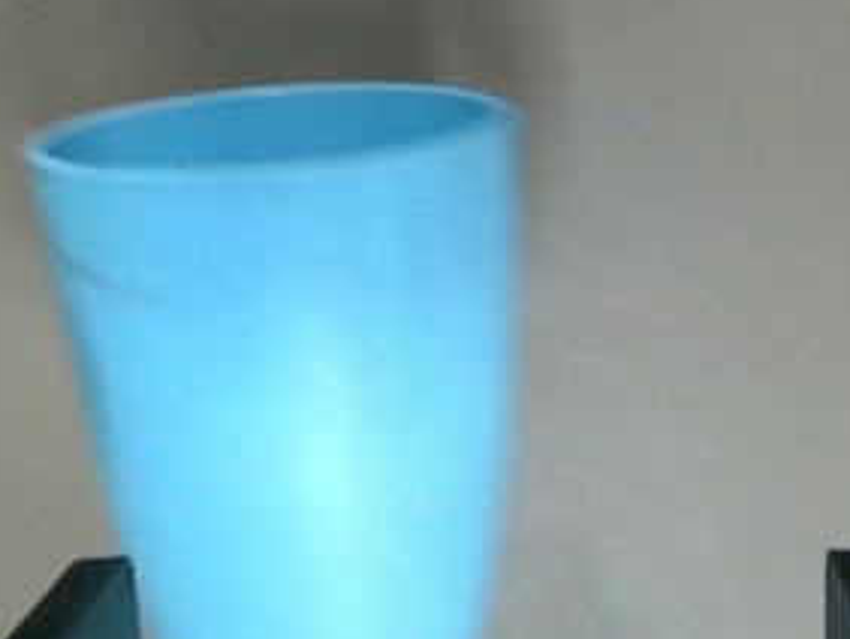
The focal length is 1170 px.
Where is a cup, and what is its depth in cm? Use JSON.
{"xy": [284, 257], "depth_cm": 16.6}
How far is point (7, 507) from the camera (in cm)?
23.2
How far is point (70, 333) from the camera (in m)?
0.18
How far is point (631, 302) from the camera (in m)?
0.25
